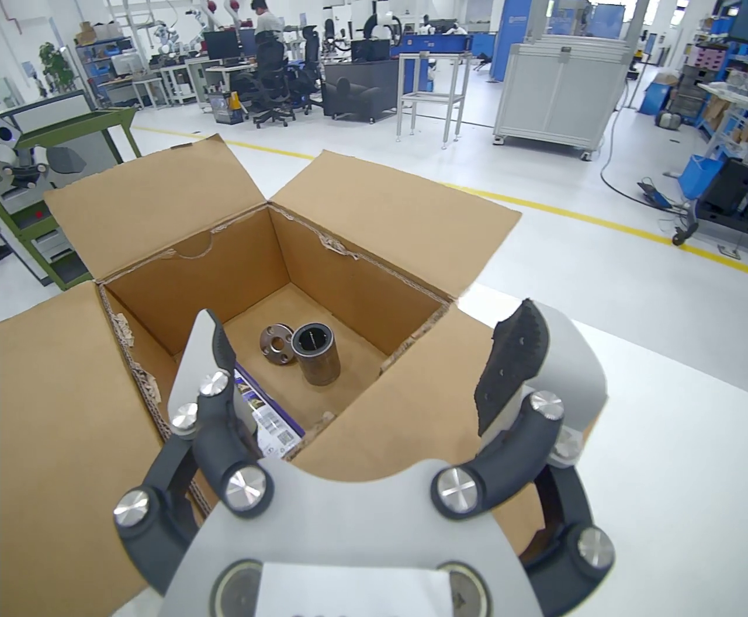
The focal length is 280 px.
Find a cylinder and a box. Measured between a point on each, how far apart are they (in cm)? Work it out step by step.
Cylinder: pixel (317, 354), depth ≈ 32.4 cm
Box: pixel (363, 228), depth ≈ 31.8 cm
Offset across the image ≈ 15.4 cm
Depth offset = 32.4 - 31.8 = 0.6 cm
Total distance = sqrt(offset across the image^2 + depth offset^2) = sqrt(15.4^2 + 0.6^2) = 15.4 cm
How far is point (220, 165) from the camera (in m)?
0.385
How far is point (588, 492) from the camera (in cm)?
26.6
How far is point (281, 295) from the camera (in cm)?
48.3
